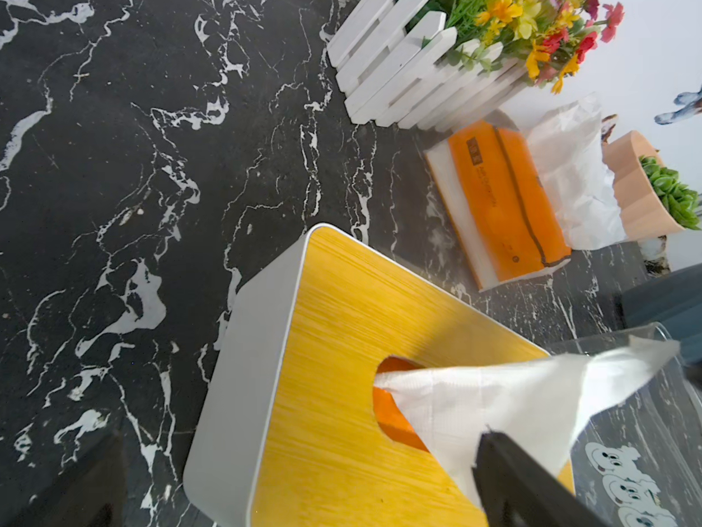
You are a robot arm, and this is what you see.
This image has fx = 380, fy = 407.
| required fingertip move to reach the fenced flowers at pixel (411, 57) (mm; use signs: + is right and up and forward) | +87, +74, +285 |
| the tissue box at pixel (341, 378) side relative to gripper (left/right) | right |
| range to the tissue box at pixel (341, 378) (mm) | 161 |
